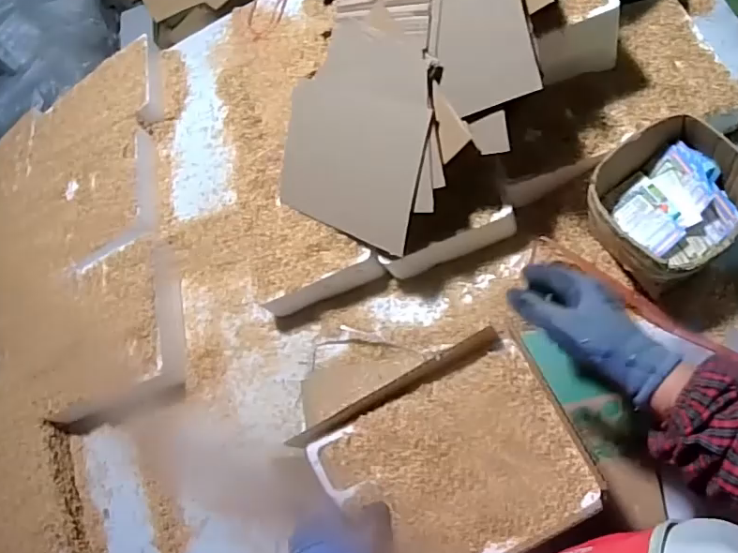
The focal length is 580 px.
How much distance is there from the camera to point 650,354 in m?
0.415

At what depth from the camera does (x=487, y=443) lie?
51.9 centimetres

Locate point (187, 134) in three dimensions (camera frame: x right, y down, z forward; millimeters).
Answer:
(-362, -266, 1054)

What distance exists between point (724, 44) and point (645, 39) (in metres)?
0.174

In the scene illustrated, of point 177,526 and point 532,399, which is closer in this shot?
point 532,399

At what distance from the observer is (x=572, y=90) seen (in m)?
0.730

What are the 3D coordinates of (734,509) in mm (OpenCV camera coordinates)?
(269, 185, 349)

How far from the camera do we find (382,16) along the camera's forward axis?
68.4cm

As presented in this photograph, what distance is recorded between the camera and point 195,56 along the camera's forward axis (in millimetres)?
1139

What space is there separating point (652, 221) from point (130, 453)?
0.874 metres

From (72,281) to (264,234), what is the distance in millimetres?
417

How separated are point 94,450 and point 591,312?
0.866 metres

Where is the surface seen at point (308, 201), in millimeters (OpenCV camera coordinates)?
(-86, -102, 795)

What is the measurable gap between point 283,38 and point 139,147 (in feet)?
1.110

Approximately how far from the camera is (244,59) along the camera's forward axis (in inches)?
41.39

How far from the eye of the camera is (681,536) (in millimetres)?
291

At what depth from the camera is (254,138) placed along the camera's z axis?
38.16 inches

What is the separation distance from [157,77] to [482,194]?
2.519 feet

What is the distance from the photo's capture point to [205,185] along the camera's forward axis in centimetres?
99.1
